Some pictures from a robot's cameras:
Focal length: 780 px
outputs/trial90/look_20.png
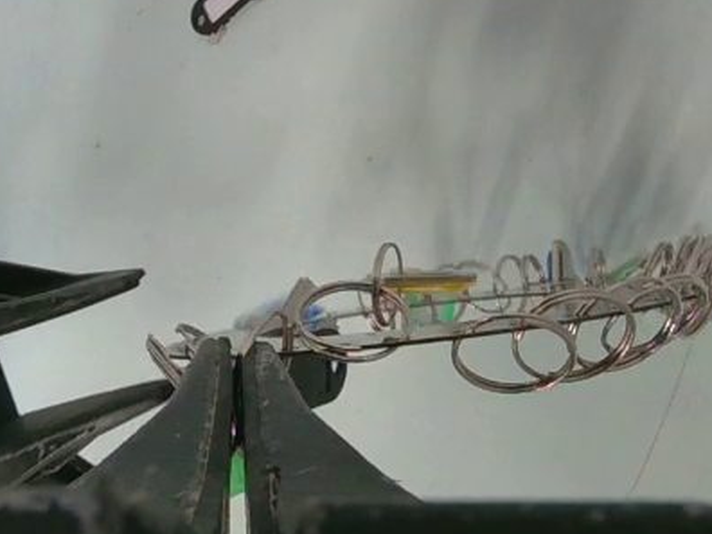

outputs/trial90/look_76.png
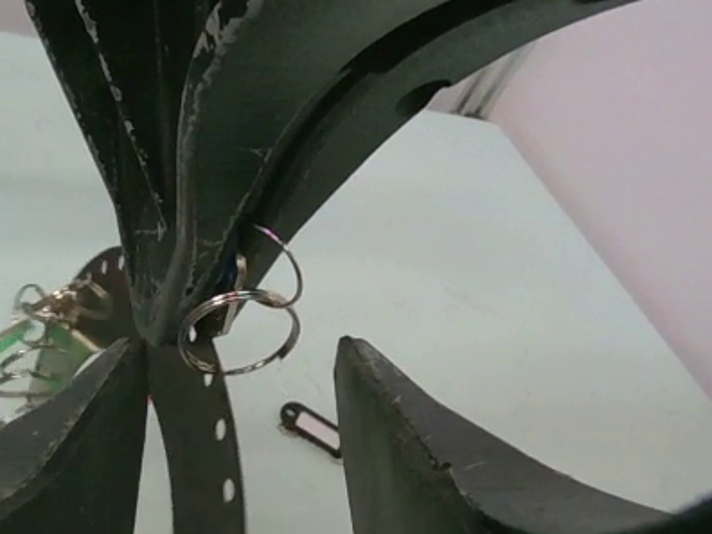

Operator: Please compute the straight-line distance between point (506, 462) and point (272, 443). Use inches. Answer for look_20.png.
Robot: ~11.5 inches
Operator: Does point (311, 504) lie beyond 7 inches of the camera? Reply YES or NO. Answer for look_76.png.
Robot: YES
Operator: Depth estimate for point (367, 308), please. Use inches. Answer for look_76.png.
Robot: ~23.2 inches
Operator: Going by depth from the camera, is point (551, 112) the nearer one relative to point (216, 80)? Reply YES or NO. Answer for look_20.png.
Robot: YES
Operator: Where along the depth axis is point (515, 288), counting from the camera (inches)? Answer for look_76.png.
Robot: ~27.7 inches
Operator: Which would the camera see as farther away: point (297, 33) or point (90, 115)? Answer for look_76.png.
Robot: Point (90, 115)
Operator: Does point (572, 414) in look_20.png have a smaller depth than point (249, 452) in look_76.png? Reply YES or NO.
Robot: YES
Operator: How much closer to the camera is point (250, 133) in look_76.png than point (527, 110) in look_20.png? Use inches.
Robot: 9.9 inches
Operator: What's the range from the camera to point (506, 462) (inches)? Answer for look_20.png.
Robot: ~14.4 inches
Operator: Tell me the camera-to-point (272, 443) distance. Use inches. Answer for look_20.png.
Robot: ~3.6 inches
